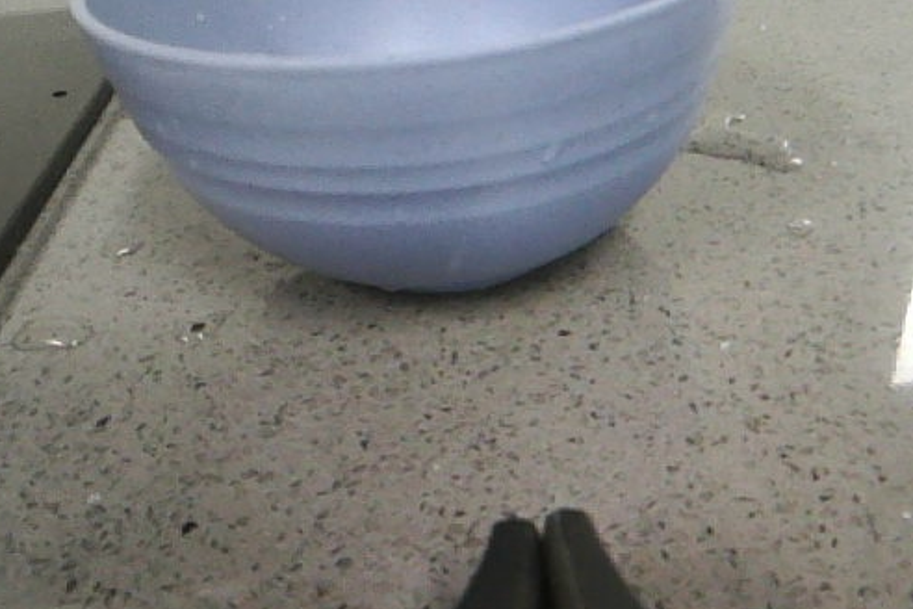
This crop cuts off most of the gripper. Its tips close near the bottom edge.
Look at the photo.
Going 30 mm along the direction the fingers point: short of the blue bowl located at (411, 77) still? Yes or no?

yes

The gripper needs to line up with the blue bowl located at (411, 77); what side-to-side move does that take? Roughly is fine. Answer in a sentence.

Laterally, the blue bowl located at (411, 77) lies away from the gripper tips by 23 mm left.

